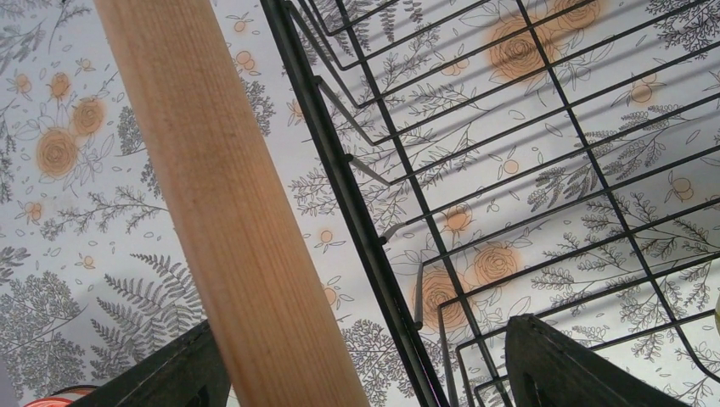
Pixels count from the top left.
Query: Is the rack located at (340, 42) within 4 cm of the gripper's line of approach?
Options: Yes | No
Result: No
Query: Work out how far the wooden handle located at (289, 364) is from the camera's viewpoint.
Options: 3.9 cm | 6.5 cm
Result: 6.5 cm
Query: Give me the depth of the rack.
Options: 26.0 cm | 49.2 cm | 13.7 cm | 7.3 cm
Result: 26.0 cm
